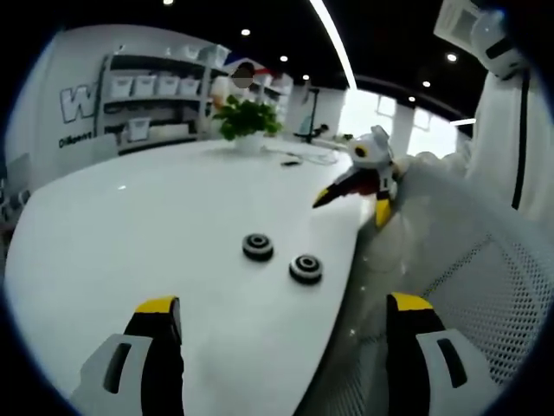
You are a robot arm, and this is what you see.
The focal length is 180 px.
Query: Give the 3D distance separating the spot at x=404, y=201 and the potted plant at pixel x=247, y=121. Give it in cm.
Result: about 76.6 cm
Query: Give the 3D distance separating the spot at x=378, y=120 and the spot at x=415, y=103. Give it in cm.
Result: about 127.1 cm
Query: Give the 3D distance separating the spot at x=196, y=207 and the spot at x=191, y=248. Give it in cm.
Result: about 12.8 cm
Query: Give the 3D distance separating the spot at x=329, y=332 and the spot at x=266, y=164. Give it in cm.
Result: about 67.7 cm
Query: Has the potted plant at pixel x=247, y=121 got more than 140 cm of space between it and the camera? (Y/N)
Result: N
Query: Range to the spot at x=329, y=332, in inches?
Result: about 6.2 in
